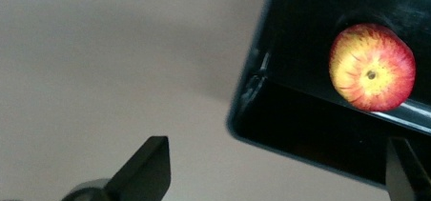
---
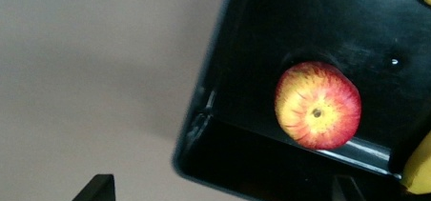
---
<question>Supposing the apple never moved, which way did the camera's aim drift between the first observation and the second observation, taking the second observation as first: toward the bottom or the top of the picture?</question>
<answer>the bottom</answer>
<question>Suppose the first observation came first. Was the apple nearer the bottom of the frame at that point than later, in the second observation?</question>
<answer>no</answer>
